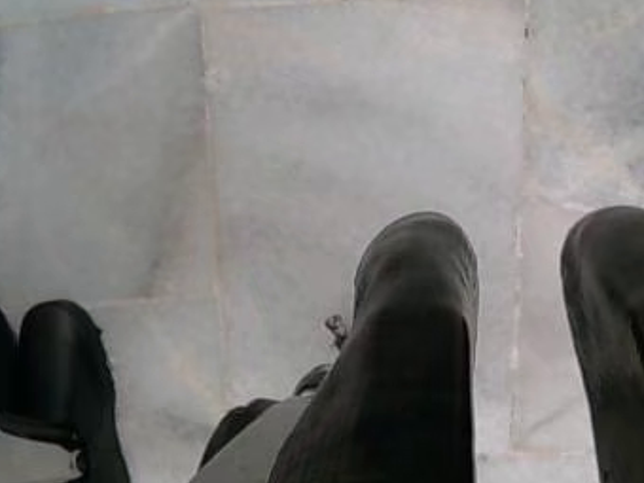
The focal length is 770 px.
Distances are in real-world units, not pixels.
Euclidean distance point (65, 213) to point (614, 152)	18.4 inches
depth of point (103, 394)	26.7 inches
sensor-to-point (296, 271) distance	25.8 inches
